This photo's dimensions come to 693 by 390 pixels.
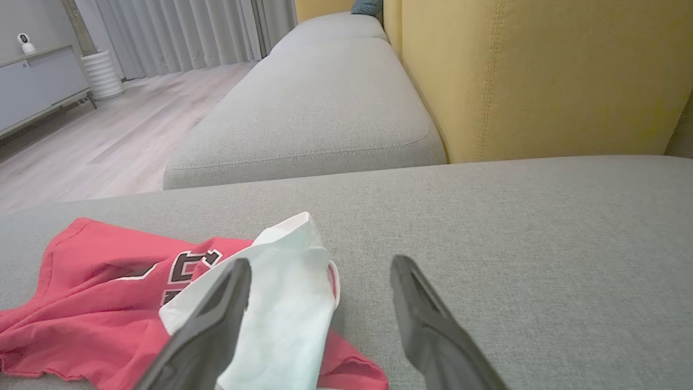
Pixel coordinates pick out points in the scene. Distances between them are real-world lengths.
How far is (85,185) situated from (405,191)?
164.6cm

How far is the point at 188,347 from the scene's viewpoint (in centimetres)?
6.7

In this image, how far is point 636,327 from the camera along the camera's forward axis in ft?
0.74

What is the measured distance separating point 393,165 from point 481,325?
1.406 ft

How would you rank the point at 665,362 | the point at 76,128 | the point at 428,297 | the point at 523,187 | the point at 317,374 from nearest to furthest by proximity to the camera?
the point at 428,297
the point at 317,374
the point at 665,362
the point at 523,187
the point at 76,128

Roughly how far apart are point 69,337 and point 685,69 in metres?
0.77

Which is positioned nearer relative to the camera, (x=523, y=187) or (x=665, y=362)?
(x=665, y=362)

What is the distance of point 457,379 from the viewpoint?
7.0 cm

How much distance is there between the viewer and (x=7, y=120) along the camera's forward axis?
1.99 metres

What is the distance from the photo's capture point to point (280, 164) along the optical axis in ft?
2.11

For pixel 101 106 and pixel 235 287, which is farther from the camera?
pixel 101 106

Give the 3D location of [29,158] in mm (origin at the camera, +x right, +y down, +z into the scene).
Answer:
(-1899, -233, 1917)

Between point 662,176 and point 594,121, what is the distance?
161 millimetres

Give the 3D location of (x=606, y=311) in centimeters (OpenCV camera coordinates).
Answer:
(17.8, 8.0, 24.0)

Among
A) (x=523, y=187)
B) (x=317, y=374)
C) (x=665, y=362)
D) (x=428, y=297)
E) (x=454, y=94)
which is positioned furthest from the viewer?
(x=454, y=94)

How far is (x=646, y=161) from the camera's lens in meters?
0.45

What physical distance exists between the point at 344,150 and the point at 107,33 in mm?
4161

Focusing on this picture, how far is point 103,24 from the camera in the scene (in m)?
3.50

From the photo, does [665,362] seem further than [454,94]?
No

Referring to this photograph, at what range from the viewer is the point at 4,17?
2.37 meters

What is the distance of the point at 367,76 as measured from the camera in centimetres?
95.0

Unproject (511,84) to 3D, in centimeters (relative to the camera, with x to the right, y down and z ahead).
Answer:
(23.0, -15.3, 52.6)

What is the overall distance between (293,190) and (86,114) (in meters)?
3.12
